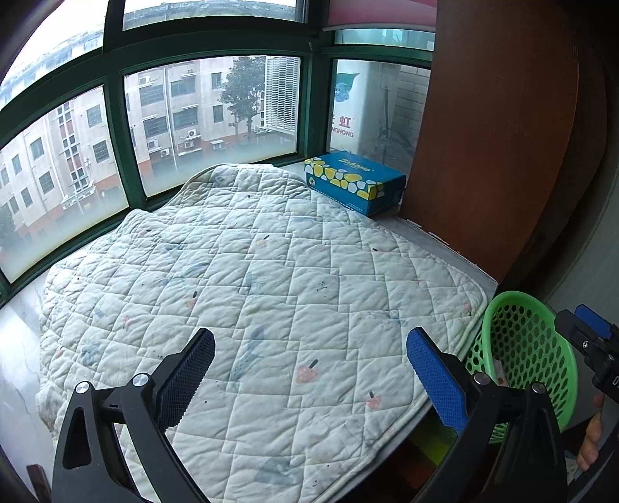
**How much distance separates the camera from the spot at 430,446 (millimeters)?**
around 318 millimetres

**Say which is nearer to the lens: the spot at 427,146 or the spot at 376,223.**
the spot at 427,146

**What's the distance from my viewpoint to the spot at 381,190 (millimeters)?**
around 501 millimetres

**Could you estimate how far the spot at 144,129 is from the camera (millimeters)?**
around 443 millimetres

